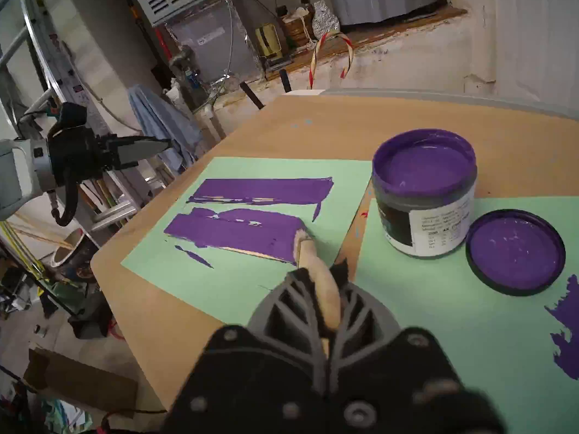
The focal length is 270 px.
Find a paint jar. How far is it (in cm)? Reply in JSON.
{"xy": [426, 171], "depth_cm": 18.6}
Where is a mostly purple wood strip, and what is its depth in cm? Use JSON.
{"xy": [266, 233], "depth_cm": 28.2}
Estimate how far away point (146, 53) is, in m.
1.38
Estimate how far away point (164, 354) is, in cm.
21.6
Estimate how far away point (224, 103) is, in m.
1.33
